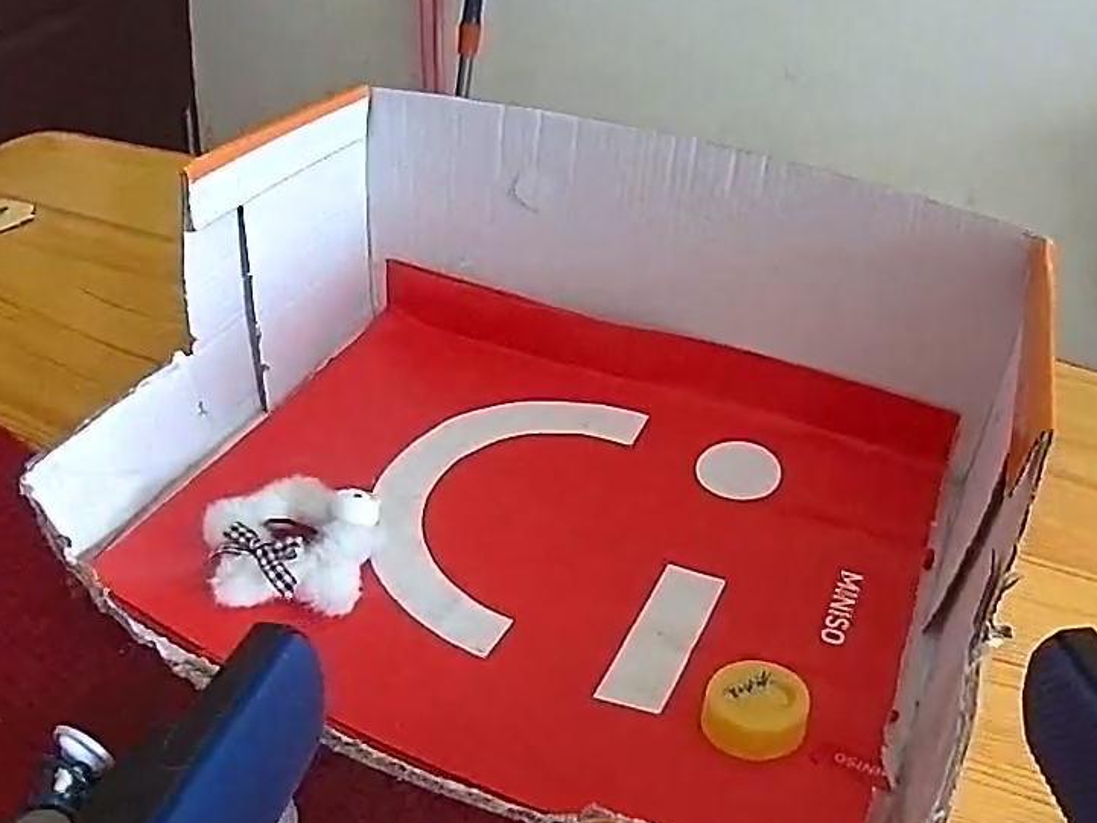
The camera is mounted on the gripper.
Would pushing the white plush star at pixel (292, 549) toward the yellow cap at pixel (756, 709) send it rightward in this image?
yes
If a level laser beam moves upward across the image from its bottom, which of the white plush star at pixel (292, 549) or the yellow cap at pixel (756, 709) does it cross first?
the yellow cap
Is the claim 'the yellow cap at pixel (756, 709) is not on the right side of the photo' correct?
no
